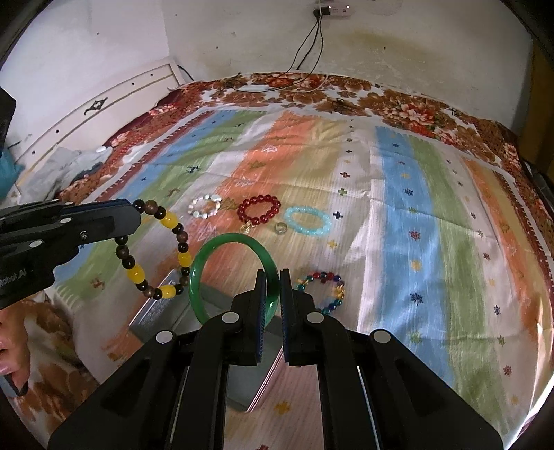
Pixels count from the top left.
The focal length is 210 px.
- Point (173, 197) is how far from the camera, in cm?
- 39.7 centimeters
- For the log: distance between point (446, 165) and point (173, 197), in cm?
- 71.5 centimeters
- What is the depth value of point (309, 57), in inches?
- 30.9 inches
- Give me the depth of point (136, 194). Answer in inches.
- 16.5 inches
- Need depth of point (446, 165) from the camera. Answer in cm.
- 45.3 centimeters
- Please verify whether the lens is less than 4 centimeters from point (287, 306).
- no
